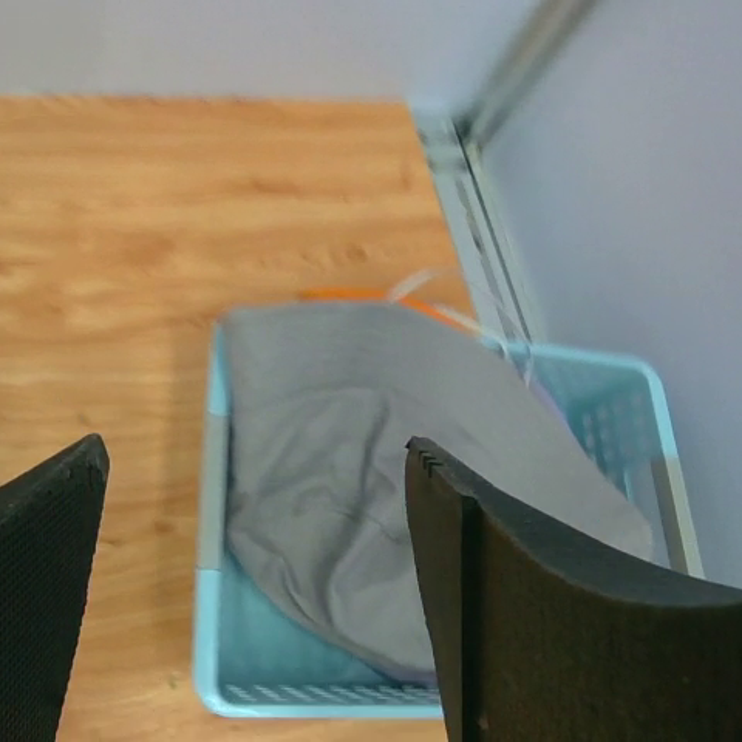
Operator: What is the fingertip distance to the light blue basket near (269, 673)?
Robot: 28.5 centimeters
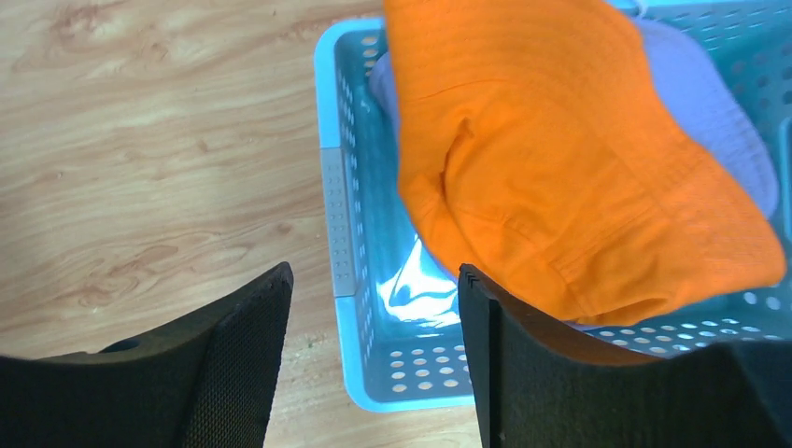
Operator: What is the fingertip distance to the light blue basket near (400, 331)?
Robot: 16.2 centimeters
